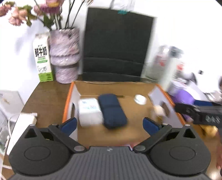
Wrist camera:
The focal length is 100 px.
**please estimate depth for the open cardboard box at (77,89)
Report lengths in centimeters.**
~35 centimeters

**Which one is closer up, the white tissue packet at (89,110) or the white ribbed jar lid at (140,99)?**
The white tissue packet

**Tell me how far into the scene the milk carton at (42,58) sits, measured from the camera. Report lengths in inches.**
~14 inches

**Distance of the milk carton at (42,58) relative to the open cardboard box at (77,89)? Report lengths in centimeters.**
~22 centimeters

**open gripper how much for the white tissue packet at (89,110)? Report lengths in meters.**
~0.06 meters

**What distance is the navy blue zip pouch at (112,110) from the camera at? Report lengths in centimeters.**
~31 centimeters

